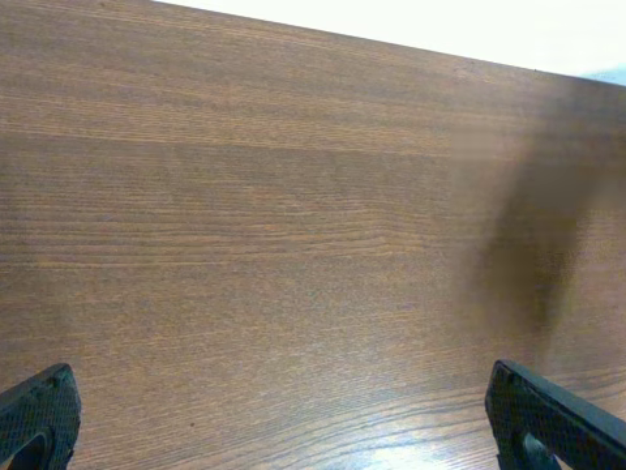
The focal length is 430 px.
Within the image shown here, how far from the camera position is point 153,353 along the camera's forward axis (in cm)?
29.0

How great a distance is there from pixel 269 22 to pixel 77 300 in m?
0.325

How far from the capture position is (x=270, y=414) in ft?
1.018

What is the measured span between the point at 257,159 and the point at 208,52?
0.115m

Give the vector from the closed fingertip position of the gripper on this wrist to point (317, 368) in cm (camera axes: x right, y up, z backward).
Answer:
(1.0, -7.2, -24.2)

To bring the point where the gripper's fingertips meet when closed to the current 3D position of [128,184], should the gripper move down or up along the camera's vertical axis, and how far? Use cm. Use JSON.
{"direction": "up", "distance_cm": 7.3}

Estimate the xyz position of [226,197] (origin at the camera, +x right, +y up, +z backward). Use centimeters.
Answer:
(-7.3, 3.1, -35.0)

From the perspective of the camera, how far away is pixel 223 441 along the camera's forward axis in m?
0.291

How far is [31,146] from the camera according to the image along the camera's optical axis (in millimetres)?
297

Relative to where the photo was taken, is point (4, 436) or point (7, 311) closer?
point (4, 436)

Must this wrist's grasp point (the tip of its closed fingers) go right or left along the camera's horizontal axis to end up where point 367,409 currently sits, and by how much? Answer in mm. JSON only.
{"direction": "right", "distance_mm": 50}

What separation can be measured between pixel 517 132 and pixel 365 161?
24.2 centimetres

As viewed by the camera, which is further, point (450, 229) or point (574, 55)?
point (574, 55)

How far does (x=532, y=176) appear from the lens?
1.740 ft

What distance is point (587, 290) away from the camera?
50.5cm

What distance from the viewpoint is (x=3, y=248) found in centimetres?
26.9

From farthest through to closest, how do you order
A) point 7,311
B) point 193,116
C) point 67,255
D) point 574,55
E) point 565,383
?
1. point 574,55
2. point 565,383
3. point 193,116
4. point 67,255
5. point 7,311

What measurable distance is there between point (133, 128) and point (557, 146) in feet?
1.716

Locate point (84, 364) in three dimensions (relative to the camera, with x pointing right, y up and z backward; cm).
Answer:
(-15.1, -8.6, -26.9)

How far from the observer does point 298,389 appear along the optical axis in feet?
1.068

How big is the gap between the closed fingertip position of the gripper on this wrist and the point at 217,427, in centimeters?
23.0

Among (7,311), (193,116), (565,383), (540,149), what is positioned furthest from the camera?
(540,149)

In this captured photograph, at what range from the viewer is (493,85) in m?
0.556

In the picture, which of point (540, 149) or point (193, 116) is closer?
point (193, 116)

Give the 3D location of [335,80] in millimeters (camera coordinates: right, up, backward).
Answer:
(23, 161, -444)

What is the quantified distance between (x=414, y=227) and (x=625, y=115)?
0.485 meters

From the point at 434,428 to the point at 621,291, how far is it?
329mm
